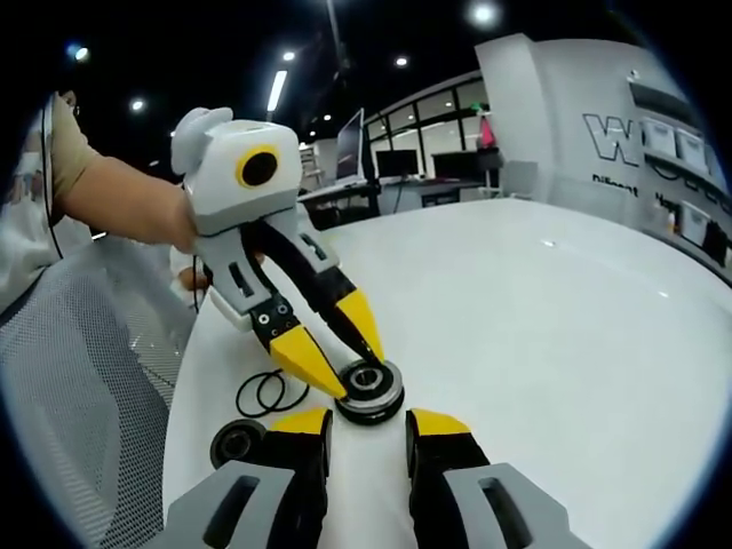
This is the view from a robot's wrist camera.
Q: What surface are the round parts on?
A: They are on a smooth white tabletop.
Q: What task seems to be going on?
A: Someone seems to be using hand-held grippers to handle or put together small round parts.
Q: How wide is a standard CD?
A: About 12 centimetres.
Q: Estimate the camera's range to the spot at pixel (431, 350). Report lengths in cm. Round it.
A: The depth is 18 cm.
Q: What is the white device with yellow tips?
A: It is a hand-held gripper with two jaws.
